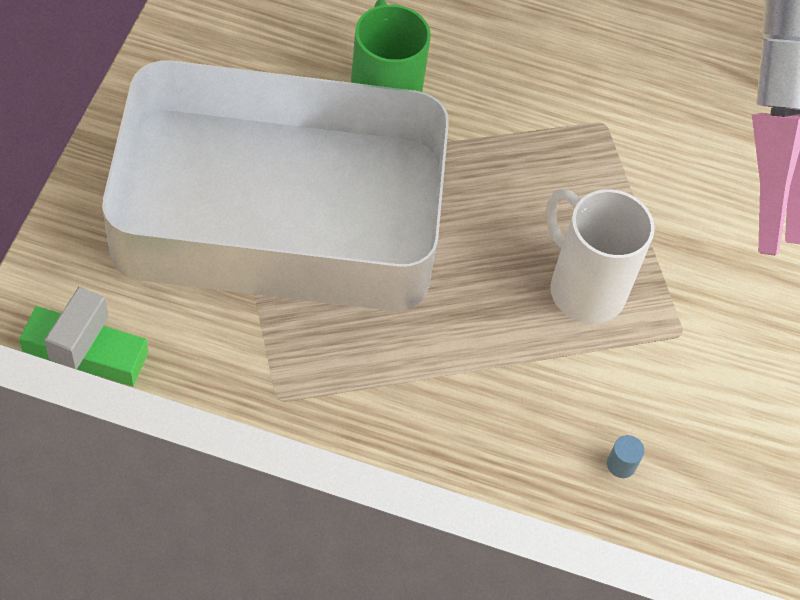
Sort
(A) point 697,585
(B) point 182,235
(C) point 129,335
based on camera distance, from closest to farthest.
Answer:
1. (A) point 697,585
2. (C) point 129,335
3. (B) point 182,235

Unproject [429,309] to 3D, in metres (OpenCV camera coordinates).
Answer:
(0.027, 0.009, 1.366)

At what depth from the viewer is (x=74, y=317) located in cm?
125.7

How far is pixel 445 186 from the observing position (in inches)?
56.71

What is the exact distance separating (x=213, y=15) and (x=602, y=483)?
63.7 cm

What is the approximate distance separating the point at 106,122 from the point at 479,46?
39.4cm

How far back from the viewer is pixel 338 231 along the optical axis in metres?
1.399

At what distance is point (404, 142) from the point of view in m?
1.460

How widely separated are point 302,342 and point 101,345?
18.0cm

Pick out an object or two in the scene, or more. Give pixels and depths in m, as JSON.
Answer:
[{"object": "block", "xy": [76, 328], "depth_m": 1.252}]

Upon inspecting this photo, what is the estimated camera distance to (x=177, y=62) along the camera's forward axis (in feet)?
4.575

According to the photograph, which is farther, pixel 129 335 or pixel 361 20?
pixel 361 20

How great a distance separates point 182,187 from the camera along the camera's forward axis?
141.0 centimetres

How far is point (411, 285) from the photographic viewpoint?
1329 mm

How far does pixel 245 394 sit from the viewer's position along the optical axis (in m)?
1.305

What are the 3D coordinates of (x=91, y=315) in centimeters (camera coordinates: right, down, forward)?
(-26.4, 1.3, 126.0)

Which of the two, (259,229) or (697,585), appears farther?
(259,229)

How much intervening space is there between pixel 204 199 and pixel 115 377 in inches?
8.22
